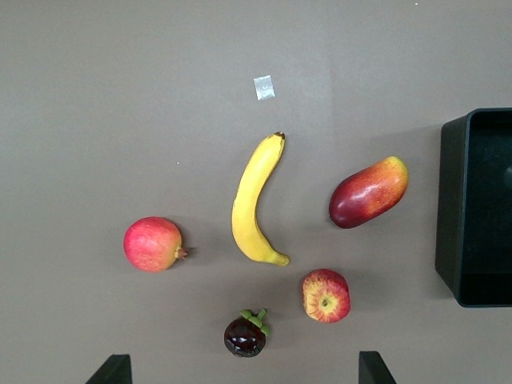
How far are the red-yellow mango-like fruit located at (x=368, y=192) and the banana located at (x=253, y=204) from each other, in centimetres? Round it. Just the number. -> 15
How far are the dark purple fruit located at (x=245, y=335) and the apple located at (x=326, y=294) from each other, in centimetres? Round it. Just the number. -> 13
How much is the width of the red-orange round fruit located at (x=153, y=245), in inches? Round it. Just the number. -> 3
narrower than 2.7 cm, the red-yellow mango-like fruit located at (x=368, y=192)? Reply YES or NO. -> NO
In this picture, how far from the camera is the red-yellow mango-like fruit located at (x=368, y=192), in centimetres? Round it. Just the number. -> 49
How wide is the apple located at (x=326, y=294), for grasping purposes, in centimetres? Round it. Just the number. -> 6
